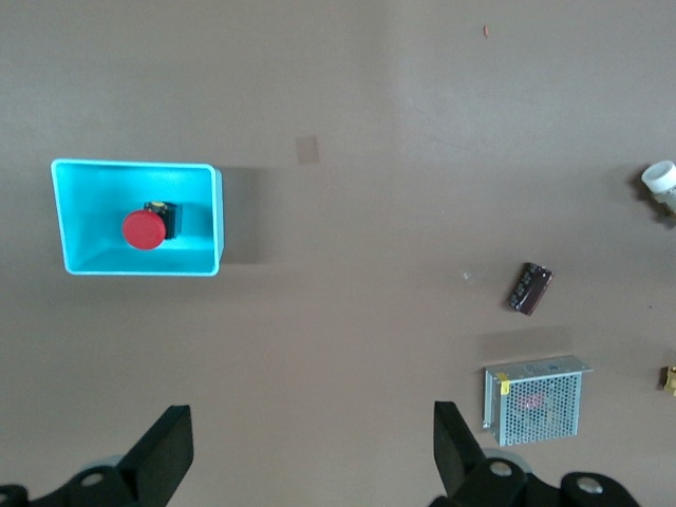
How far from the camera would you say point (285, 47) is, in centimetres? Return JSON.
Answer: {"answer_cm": 42.1}
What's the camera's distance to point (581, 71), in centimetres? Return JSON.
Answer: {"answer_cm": 45.8}
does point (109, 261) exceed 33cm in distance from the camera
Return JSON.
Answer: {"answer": true}
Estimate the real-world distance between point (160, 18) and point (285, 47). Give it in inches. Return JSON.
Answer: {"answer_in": 4.9}
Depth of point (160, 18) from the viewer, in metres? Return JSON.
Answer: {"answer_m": 0.402}
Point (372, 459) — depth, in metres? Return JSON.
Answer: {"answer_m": 0.566}
